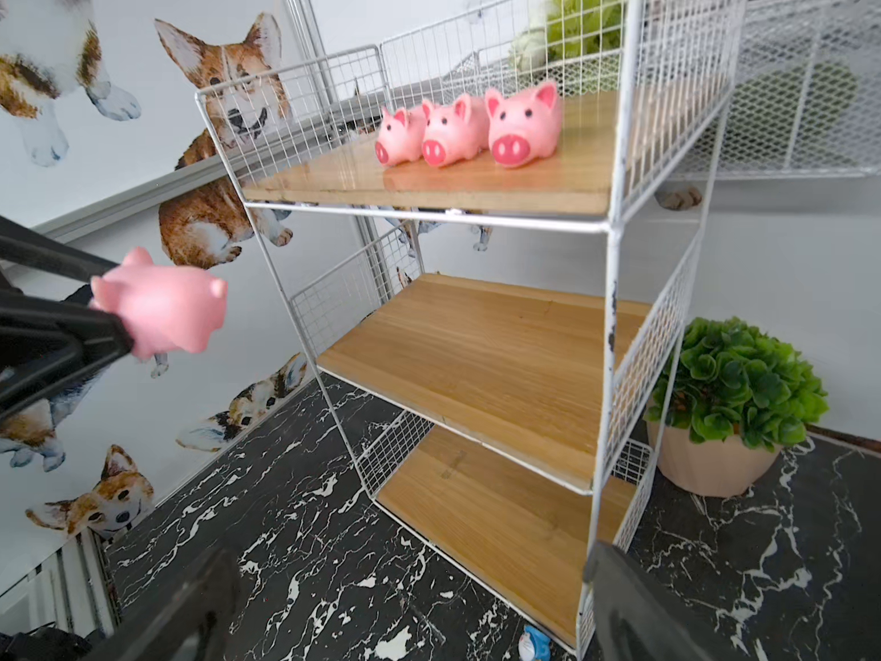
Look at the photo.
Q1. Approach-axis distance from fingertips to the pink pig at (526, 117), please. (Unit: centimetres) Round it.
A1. Still 13 centimetres.

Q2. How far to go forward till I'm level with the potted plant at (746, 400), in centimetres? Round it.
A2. That'd be 23 centimetres.

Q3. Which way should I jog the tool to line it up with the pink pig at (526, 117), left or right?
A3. Easy: right.

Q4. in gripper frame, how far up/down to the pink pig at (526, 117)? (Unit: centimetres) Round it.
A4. In the gripper's frame, the vertical correction needed to align with the pink pig at (526, 117) is 10 centimetres up.

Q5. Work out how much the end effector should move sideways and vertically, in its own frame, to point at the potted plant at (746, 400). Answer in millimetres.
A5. The gripper should go 296 millimetres to the right and 105 millimetres down.

